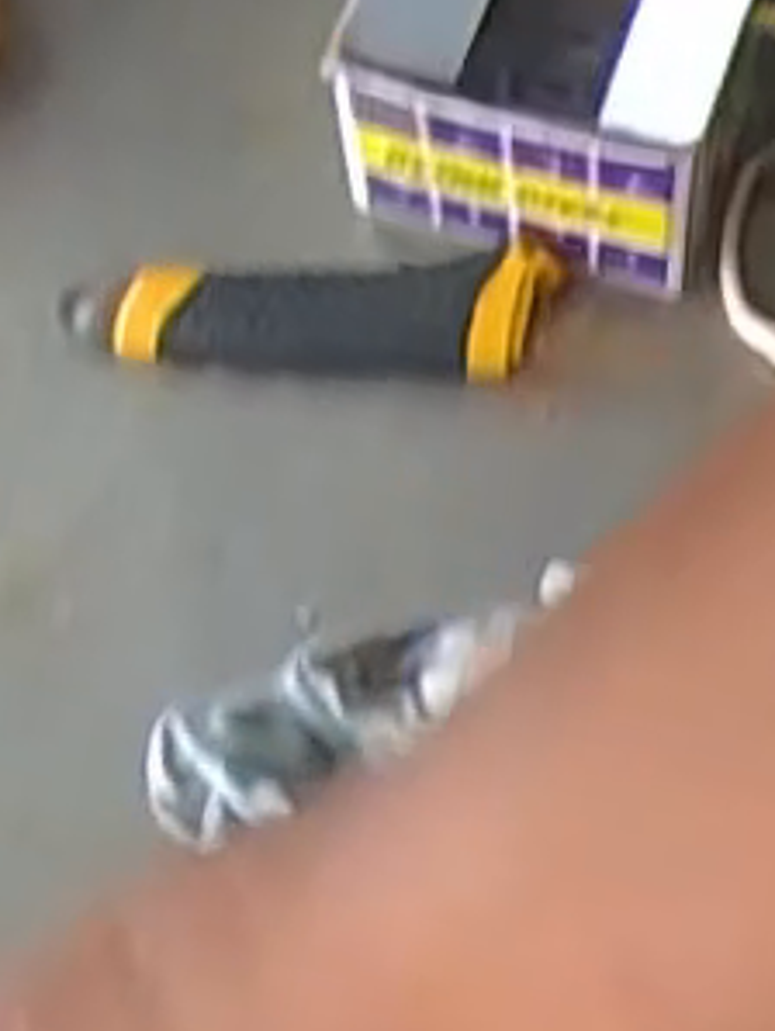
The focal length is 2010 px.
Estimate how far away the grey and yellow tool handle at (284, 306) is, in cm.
61.9
